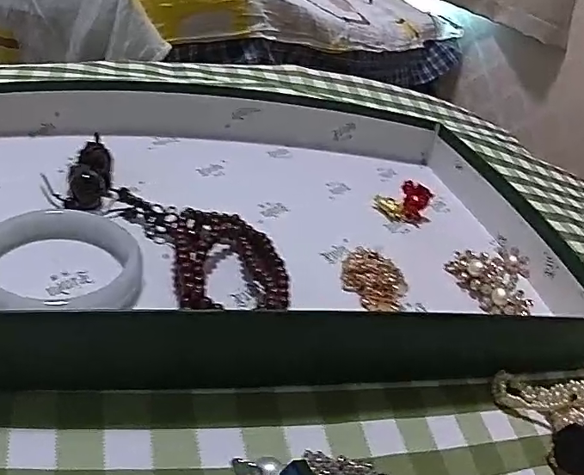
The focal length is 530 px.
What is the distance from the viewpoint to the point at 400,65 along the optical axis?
135.3cm

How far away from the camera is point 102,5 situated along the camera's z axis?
0.547 m

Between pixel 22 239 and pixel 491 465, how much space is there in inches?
8.30

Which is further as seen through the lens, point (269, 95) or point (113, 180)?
point (269, 95)

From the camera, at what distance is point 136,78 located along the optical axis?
455 millimetres

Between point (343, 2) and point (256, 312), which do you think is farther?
point (343, 2)

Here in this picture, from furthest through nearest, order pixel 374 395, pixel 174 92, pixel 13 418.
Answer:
pixel 174 92 → pixel 374 395 → pixel 13 418

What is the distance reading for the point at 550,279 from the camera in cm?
28.3

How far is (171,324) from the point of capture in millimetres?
144

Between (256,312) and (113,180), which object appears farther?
(113,180)

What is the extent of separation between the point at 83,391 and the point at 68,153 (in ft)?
0.574

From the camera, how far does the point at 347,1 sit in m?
1.241

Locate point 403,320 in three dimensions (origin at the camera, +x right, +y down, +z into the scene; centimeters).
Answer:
(3.8, 2.6, 17.1)

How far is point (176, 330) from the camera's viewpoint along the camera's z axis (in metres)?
0.146

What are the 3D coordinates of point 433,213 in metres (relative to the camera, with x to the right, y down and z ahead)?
(0.091, -0.018, 0.332)

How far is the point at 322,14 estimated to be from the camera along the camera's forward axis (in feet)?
3.102

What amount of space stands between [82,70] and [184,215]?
0.947 feet

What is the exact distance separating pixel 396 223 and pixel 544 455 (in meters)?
0.155

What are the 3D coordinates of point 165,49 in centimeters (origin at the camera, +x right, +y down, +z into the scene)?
(-12.8, -21.5, 55.8)

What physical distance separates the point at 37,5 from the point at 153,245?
54.6 centimetres

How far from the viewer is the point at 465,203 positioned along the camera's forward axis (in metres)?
0.358

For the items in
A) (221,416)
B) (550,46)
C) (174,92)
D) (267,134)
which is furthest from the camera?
(550,46)

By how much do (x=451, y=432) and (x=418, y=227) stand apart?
0.148 m
